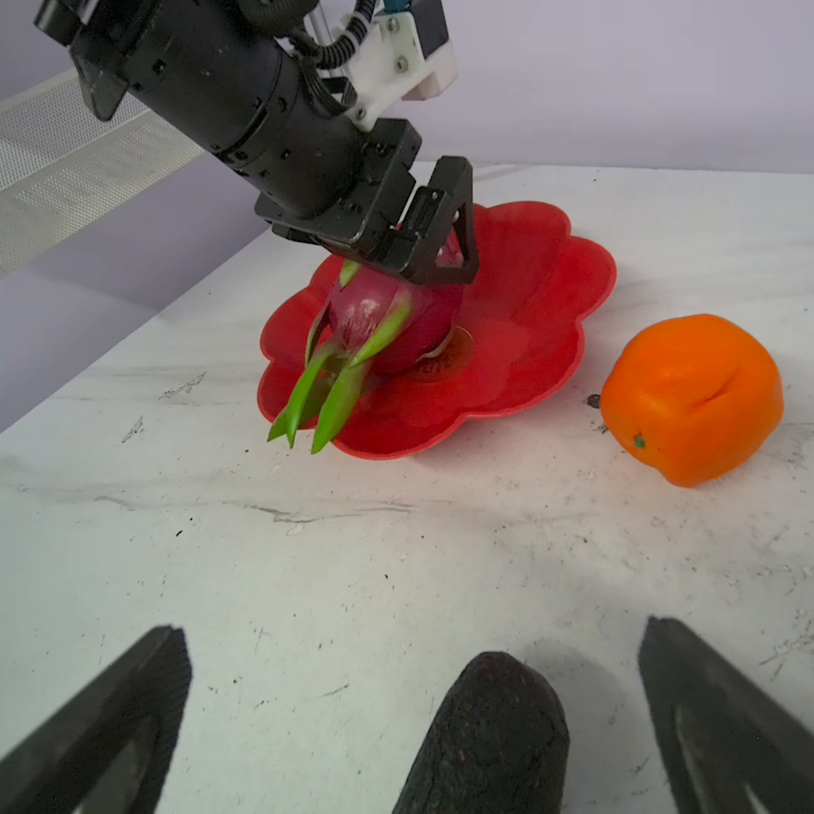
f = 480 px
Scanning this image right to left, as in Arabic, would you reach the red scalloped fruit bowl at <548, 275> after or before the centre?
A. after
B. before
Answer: B
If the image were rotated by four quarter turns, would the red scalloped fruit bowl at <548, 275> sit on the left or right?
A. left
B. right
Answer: B
